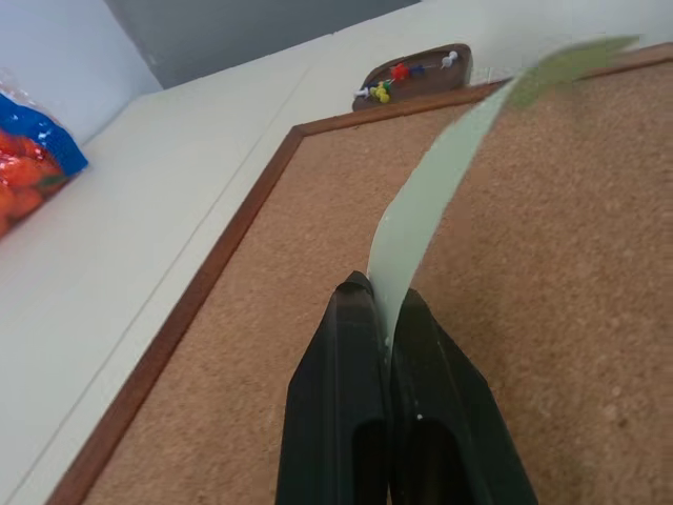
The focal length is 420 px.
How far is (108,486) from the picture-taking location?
0.161m

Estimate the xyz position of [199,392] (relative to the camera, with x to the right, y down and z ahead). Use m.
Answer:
(-0.059, 0.060, 0.178)

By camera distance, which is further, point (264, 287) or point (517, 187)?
point (264, 287)

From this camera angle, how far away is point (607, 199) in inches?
6.52

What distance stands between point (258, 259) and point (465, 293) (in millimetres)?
117

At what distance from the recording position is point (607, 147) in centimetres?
18.6

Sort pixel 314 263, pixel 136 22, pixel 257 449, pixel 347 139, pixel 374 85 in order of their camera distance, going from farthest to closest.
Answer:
1. pixel 136 22
2. pixel 374 85
3. pixel 347 139
4. pixel 314 263
5. pixel 257 449

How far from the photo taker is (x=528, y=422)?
120 mm

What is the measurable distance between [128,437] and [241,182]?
0.210 meters

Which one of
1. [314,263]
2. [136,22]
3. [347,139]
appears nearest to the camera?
[314,263]

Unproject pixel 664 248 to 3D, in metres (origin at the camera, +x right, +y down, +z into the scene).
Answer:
(0.113, -0.002, 0.141)

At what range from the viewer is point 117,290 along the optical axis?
289mm

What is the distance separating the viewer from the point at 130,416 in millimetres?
181

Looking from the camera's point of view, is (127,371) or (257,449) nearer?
(257,449)

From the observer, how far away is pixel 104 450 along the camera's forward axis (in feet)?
0.567

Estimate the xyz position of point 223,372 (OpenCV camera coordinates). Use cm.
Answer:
(-4.9, 5.2, 18.1)

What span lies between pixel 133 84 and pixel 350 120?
608 millimetres

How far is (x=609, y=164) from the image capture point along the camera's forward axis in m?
0.178

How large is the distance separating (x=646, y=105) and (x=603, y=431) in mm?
165

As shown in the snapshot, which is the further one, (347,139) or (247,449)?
(347,139)

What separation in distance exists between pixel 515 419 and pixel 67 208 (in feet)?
1.630

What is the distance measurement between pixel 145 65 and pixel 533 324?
0.835 metres

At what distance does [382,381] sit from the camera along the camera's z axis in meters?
0.064
